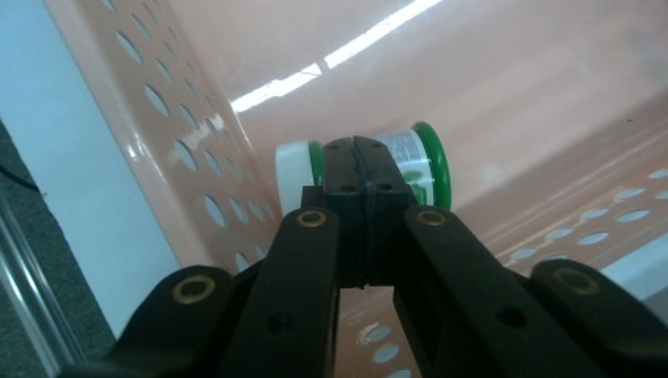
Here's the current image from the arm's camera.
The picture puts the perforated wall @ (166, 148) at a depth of 8 centimeters.
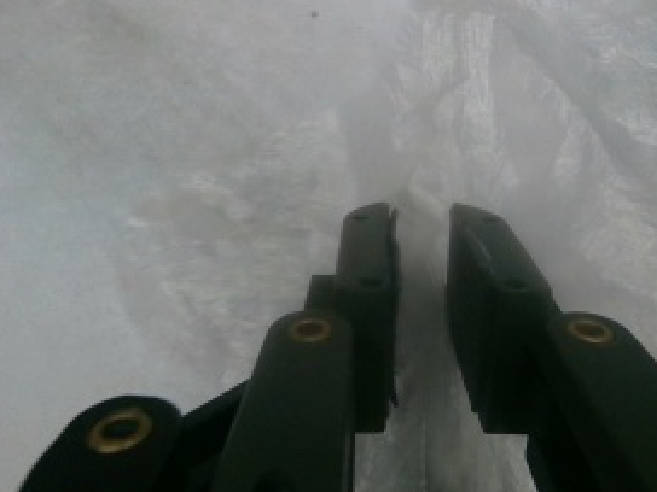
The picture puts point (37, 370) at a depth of 11 centimeters.
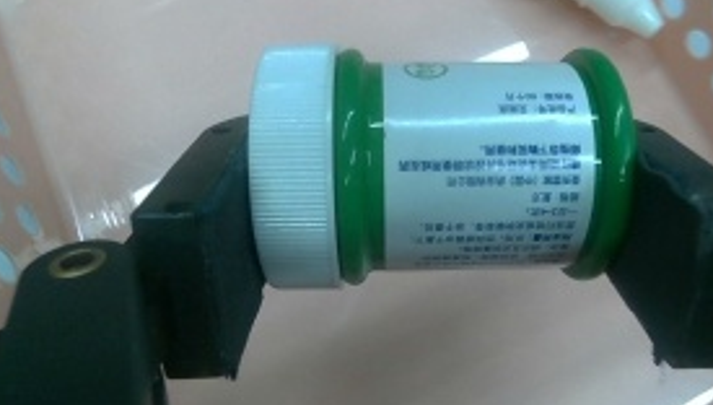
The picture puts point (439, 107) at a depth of 9 centimeters.
